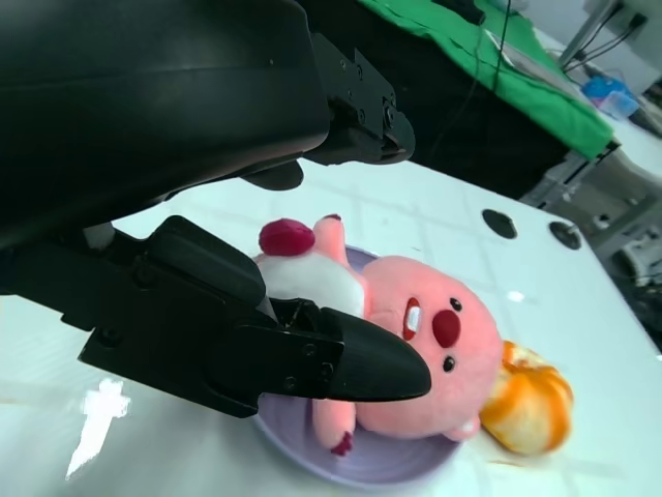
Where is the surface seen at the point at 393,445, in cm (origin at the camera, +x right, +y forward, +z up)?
(3.9, 28.1, -13.6)

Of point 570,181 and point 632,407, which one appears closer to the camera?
point 632,407

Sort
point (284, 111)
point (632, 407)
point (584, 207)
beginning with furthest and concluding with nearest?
point (584, 207)
point (632, 407)
point (284, 111)

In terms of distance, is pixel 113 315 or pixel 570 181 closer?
pixel 113 315

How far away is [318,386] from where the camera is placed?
0.381 ft

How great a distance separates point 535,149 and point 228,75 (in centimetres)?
92.4

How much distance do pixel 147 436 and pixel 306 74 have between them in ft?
0.76

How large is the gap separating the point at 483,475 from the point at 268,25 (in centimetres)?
33.6

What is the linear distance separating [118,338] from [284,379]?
4.3 centimetres

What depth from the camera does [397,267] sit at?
10.67 inches

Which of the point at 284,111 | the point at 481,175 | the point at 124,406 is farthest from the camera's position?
the point at 481,175

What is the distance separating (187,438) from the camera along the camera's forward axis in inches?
9.52

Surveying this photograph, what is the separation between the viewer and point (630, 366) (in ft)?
1.60

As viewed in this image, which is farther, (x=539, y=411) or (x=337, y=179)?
(x=337, y=179)

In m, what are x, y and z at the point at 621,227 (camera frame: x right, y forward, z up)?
(0.829, 1.184, 0.062)

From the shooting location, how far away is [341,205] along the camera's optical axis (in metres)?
0.46

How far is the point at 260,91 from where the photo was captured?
7.3 centimetres

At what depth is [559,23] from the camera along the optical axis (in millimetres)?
1549

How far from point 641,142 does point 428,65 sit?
0.72 meters

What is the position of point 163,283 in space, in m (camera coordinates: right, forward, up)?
(-0.039, 0.092, -0.008)

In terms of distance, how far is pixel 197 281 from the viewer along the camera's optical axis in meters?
0.10

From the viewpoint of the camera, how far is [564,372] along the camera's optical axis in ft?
1.40

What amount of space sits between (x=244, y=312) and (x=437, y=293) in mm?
174
